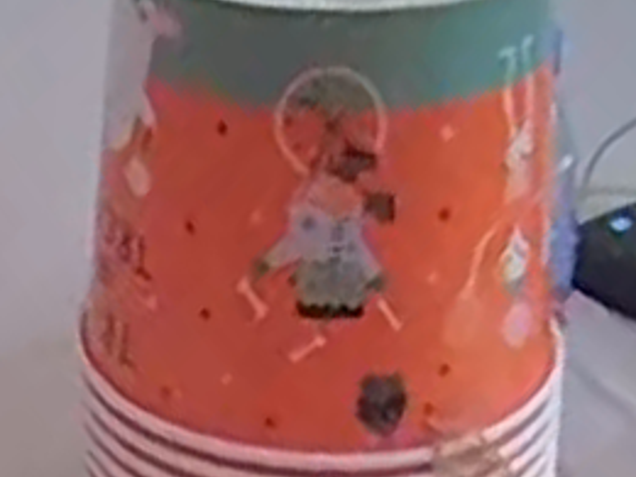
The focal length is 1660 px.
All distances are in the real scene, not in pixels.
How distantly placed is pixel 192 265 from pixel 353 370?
57mm

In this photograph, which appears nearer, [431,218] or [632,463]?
[431,218]

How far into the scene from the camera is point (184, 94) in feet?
1.565

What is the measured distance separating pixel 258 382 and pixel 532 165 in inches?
4.14

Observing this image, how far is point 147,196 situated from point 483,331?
0.353 feet

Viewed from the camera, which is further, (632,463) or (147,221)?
(632,463)

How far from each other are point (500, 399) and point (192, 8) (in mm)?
152

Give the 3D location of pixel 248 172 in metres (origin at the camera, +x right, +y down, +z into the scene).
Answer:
(-0.020, -0.019, 0.474)

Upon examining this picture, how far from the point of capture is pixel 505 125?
48.3cm

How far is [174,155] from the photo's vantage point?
48.3 centimetres

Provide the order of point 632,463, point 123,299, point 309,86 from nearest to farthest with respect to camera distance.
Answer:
point 309,86
point 123,299
point 632,463

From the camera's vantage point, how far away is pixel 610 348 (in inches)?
30.58

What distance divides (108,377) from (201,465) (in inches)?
1.67

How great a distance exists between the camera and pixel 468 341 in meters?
0.496

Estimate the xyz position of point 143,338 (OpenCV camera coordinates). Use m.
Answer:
(-0.053, 0.031, 0.506)

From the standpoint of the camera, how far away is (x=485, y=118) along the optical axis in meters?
0.479

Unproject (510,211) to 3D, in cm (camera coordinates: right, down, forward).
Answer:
(5.6, -0.8, 49.8)

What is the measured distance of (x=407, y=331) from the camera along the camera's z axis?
19.21 inches

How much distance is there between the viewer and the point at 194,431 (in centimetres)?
50.5

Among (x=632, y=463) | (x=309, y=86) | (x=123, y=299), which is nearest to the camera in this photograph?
(x=309, y=86)

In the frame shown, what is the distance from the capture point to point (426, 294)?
48.6 cm

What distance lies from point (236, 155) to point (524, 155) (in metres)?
0.089
